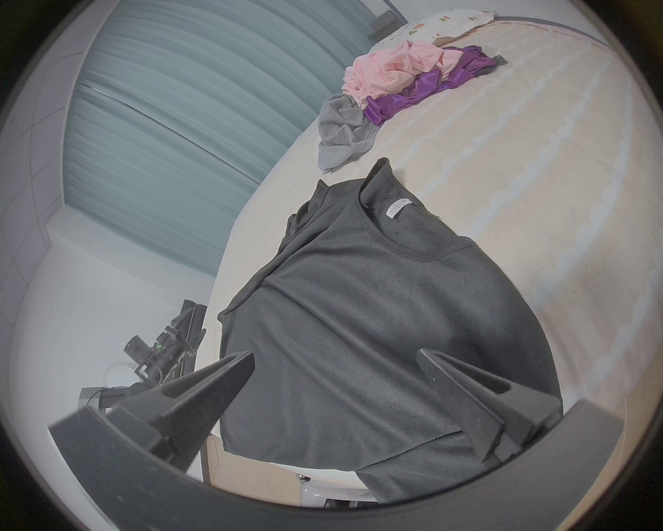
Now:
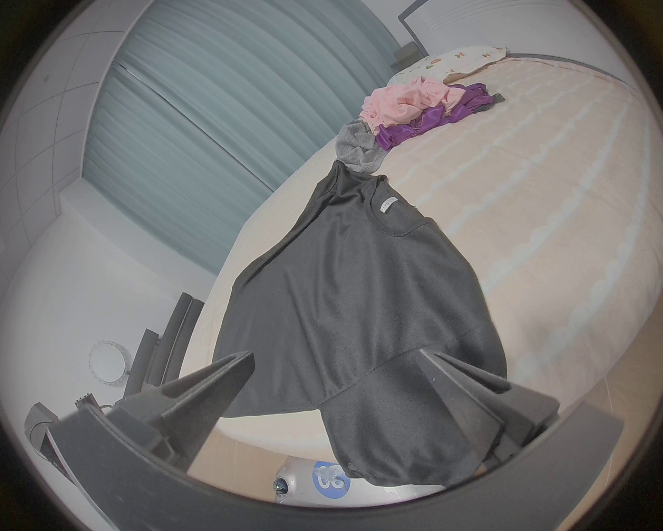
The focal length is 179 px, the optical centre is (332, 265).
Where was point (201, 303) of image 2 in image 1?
[204, 307]
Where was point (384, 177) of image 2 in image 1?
[385, 161]
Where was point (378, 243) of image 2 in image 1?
[385, 245]
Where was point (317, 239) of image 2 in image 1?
[310, 240]
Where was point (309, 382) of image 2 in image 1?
[322, 418]
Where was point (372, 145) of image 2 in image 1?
[361, 121]
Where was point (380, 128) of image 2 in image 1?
[368, 100]
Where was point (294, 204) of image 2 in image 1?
[281, 197]
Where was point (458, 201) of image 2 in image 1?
[481, 185]
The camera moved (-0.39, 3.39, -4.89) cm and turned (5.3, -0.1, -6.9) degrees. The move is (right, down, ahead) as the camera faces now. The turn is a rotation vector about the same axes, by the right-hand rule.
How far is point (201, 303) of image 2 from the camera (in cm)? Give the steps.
In image 1: (204, 307)
Lens distortion: too large to triangulate
Depth: about 203.7 cm
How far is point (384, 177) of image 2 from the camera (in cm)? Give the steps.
In image 1: (385, 161)
Lens distortion: too large to triangulate
Depth: about 31.8 cm
